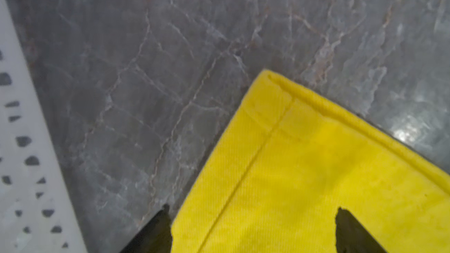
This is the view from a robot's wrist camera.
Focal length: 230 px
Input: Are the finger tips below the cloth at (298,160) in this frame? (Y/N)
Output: Y.
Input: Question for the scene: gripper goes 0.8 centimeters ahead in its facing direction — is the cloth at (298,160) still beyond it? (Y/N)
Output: Y.
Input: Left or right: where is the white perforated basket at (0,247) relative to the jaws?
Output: Left, no doubt.
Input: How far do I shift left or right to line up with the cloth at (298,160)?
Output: Probably 0.8 inches right.
